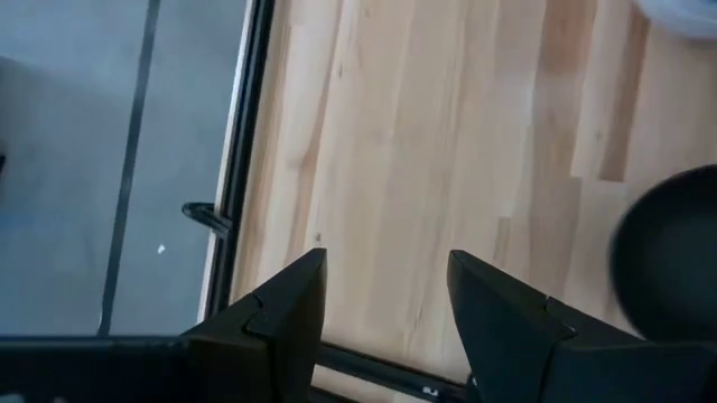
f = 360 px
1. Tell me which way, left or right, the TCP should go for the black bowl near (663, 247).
From what I can see, right.
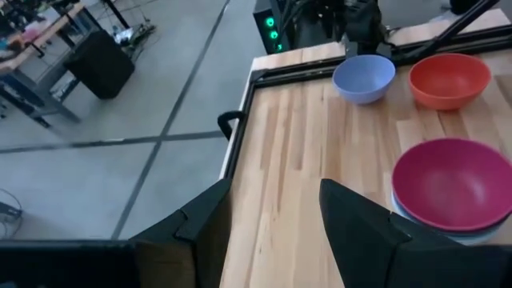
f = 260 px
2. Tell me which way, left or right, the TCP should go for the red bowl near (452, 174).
From what I can see, right.
